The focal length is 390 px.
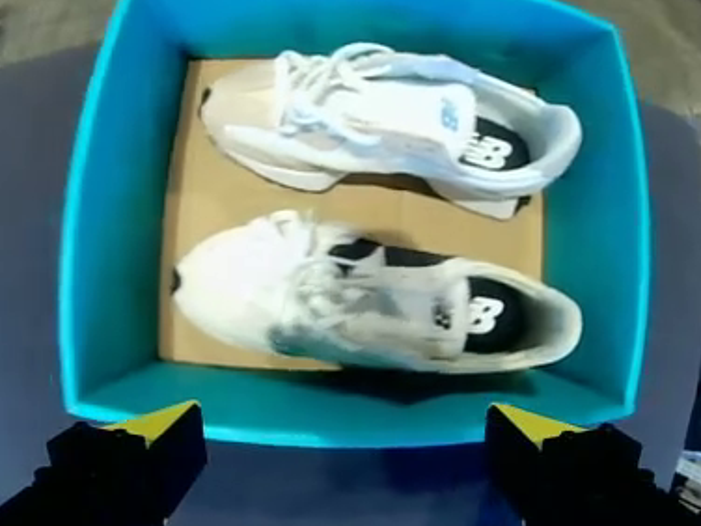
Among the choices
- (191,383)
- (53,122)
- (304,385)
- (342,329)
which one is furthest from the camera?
(53,122)

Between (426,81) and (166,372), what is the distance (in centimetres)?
29.7

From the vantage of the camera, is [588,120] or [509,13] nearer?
[509,13]

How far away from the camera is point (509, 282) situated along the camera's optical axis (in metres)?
0.261

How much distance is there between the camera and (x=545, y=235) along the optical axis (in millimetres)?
344

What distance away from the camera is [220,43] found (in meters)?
0.298

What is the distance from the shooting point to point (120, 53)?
0.200 m

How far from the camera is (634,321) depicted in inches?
8.54

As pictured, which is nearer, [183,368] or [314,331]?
[314,331]

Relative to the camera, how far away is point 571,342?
218mm

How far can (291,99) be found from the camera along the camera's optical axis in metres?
0.237

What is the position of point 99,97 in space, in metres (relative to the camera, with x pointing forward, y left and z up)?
(0.189, 0.153, 0.102)

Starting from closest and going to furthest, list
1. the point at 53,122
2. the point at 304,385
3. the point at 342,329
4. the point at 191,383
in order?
the point at 342,329, the point at 191,383, the point at 304,385, the point at 53,122

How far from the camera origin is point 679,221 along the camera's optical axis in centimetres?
37.3

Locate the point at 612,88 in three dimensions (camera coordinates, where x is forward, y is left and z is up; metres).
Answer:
(0.233, -0.204, 0.136)

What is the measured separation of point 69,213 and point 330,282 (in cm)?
16.6

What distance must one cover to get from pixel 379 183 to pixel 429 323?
0.147 metres

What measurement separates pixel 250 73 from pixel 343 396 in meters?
0.245

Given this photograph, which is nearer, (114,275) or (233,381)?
(114,275)

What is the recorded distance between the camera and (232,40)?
0.293 m

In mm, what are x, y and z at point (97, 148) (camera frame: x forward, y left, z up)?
(199, 156, 71)

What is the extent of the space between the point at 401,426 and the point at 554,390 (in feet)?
0.466

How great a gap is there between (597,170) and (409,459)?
0.305 meters
